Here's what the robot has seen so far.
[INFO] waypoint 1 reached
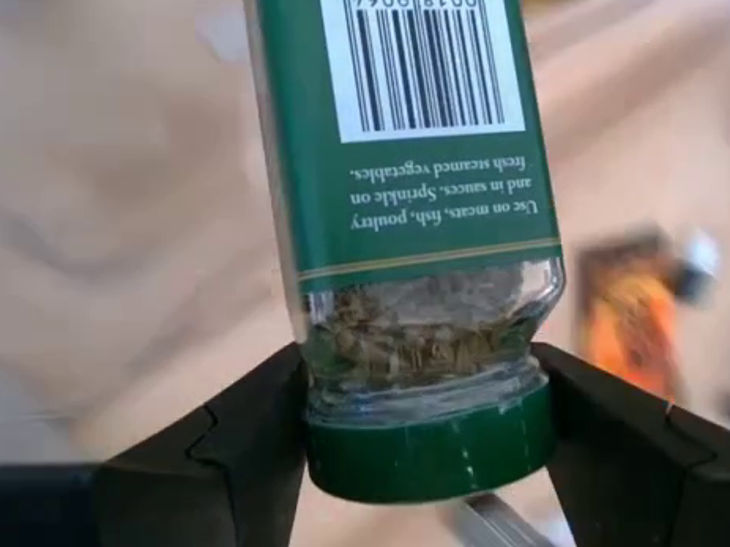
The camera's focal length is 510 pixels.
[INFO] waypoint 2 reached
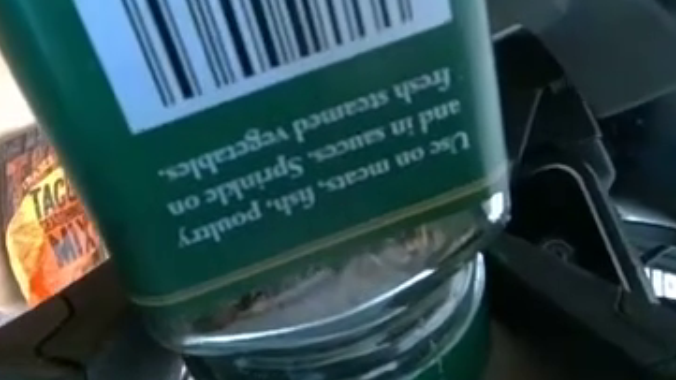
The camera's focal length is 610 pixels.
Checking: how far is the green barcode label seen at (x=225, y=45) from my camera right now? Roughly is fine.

57mm

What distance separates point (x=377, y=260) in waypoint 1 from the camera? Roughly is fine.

78mm

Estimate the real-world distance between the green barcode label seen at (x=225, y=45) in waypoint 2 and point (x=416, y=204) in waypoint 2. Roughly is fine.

28mm

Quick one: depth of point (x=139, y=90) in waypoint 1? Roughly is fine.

204mm

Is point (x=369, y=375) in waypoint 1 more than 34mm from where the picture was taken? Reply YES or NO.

YES

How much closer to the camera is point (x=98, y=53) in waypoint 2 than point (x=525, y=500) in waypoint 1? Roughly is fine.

267mm

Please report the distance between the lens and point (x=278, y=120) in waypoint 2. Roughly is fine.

61mm

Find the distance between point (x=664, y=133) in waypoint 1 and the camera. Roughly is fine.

321mm

